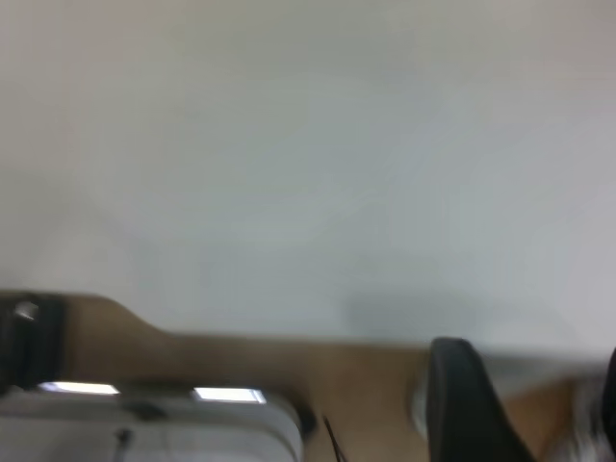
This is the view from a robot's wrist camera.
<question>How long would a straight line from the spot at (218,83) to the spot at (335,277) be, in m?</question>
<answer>Roughly 0.181 meters in a straight line.</answer>
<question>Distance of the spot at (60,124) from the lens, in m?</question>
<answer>0.465 meters or so.</answer>
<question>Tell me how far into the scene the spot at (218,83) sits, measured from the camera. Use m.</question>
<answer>Around 0.468 meters.</answer>
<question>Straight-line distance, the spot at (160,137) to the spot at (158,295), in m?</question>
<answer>My estimate is 0.124 meters.</answer>
